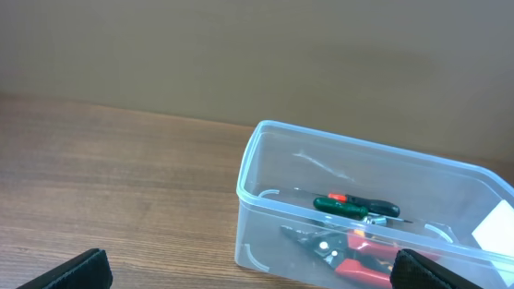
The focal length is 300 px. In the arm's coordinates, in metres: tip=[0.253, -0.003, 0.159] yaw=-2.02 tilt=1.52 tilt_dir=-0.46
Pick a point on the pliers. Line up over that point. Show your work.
Pliers: at (360, 258)
Spot straight below the gripper: below the picture
Offset right in the picture: about 0.128 m
Offset up in the picture: about 0.136 m
Picture right, in the arm's axes = (cos(yaw), sin(yaw)) = (cos(-2.02), sin(-2.02)) = (-0.434, -0.901)
Picture up, in the arm's axes = (-sin(yaw), cos(yaw)) = (0.901, -0.434)
Move = offset right * picture right + offset up * picture up = 0.128 * (-0.434, -0.901) + 0.136 * (0.901, -0.434) = (0.067, -0.174) m
Target = tip + move = (0.253, -0.003) + (0.067, -0.174) = (0.320, -0.177) m
Distance to move = sqrt(0.067^2 + (-0.174)^2) = 0.186 m
Lined up already (within 0.02 m)? 0.186 >= 0.02, so no
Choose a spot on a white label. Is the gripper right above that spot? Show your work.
White label: at (506, 235)
Spot straight below the gripper: below the picture
Offset right in the picture: about 0.319 m
Offset up in the picture: about 0.189 m
Picture right, in the arm's axes = (cos(yaw), sin(yaw)) = (cos(-2.02), sin(-2.02)) = (-0.434, -0.901)
Picture up, in the arm's axes = (-sin(yaw), cos(yaw)) = (0.901, -0.434)
Move = offset right * picture right + offset up * picture up = 0.319 * (-0.434, -0.901) + 0.189 * (0.901, -0.434) = (0.032, -0.369) m
Target = tip + move = (0.253, -0.003) + (0.032, -0.369) = (0.285, -0.372) m
Distance to move = sqrt(0.032^2 + (-0.369)^2) = 0.370 m
Lined up (within 0.02 m)? 0.370 >= 0.02, so no
